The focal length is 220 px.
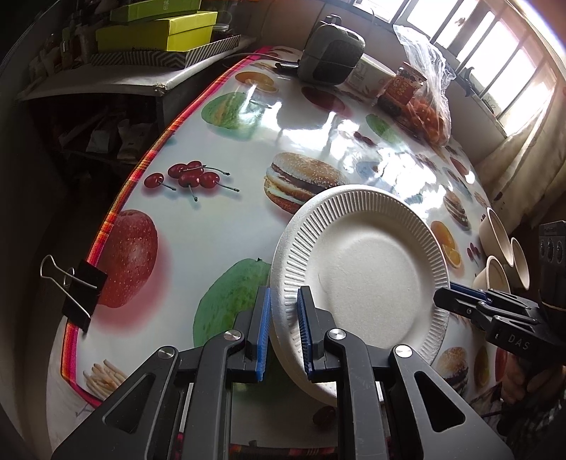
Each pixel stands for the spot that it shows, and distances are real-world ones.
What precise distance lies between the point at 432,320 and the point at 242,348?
17.0cm

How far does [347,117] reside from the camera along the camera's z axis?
30.7 centimetres

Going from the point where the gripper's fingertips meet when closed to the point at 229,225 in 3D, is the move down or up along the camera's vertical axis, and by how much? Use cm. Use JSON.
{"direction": "up", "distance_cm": 4.4}

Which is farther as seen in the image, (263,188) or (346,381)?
(263,188)

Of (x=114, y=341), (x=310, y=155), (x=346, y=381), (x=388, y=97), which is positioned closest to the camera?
(x=346, y=381)

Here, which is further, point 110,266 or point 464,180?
point 464,180

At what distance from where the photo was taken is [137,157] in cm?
42.8

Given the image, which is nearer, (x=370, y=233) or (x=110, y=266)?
(x=110, y=266)

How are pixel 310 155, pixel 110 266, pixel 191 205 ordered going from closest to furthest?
pixel 110 266 < pixel 191 205 < pixel 310 155

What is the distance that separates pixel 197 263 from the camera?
0.489 ft

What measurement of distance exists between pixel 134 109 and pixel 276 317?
68.9cm

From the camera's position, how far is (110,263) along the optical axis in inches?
5.03

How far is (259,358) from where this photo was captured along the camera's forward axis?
72mm

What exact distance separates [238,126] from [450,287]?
11.05 inches

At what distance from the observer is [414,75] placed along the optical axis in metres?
0.293

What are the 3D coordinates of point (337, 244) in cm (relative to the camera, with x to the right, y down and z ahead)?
(4.1, 0.5, 15.7)

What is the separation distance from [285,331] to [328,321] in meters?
0.034

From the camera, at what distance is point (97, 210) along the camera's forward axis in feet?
2.286

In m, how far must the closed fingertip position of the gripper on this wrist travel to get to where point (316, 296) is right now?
0.024

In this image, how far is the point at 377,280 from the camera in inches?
6.16

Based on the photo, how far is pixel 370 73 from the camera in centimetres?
34.7

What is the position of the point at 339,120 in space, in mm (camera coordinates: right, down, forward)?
(89, -182, 294)

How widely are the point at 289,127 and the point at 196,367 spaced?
260 mm

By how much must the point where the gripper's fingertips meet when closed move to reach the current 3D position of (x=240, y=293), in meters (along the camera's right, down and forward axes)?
(-0.029, 0.005, 0.019)

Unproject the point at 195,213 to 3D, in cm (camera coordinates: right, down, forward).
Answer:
(-6.9, -1.9, 16.4)

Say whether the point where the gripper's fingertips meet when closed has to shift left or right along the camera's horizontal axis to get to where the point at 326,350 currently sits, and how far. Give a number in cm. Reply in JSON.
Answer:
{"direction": "right", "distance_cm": 1.8}

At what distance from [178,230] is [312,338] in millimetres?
128
